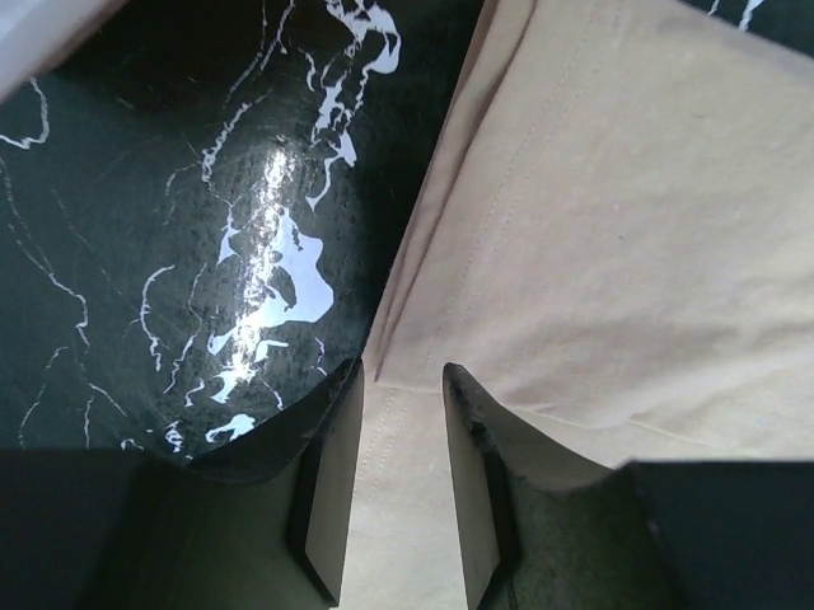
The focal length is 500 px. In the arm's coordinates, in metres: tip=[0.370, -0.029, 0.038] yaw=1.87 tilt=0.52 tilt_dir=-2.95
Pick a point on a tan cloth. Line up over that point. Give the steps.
Tan cloth: pixel (606, 254)
Spot straight below the gripper: (398, 338)
Gap right in the picture ≈ 0.069 m
Gap up in the picture ≈ 0.031 m
Picture right, in the arm's axes = (cos(yaw), sin(yaw)) = (cos(1.87), sin(1.87)) = (-0.295, 0.956)
Picture up, in the arm's axes = (-sin(yaw), cos(yaw)) = (-0.956, -0.295)
Move = gap right * picture right + gap up * picture up = 0.069 * (-0.295, 0.956) + 0.031 * (-0.956, -0.295) = (-0.050, 0.057) m
New position = tip + move = (0.370, -0.029) + (-0.050, 0.057) = (0.320, 0.028) m
Distance to move = sqrt((-0.050)^2 + 0.057^2) = 0.076 m
Lined up already (within 0.02 m)? 0.076 >= 0.02, so no
